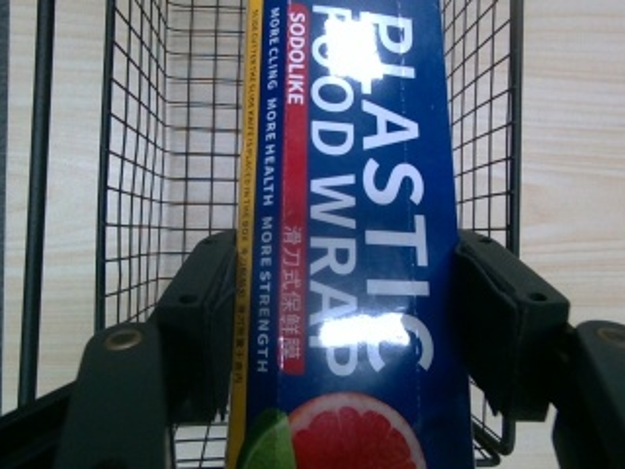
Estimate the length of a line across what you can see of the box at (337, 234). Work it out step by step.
True span ≈ 4.8 cm
Opposite edges: (239, 234), (456, 234)
Apparent span = 456 − 239 = 217 px
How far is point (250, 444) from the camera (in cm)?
7.7
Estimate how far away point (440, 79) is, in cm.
10.7
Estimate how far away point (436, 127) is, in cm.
10.1
